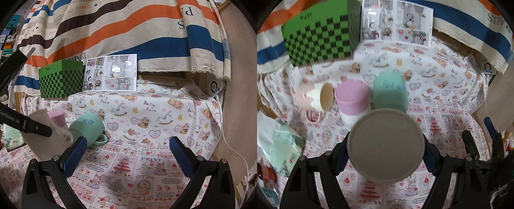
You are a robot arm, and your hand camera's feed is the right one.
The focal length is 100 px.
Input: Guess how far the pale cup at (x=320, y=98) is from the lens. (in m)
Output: 0.198
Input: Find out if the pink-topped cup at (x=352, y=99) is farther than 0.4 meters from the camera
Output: No
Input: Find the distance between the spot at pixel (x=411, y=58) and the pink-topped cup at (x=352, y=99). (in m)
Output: 0.161
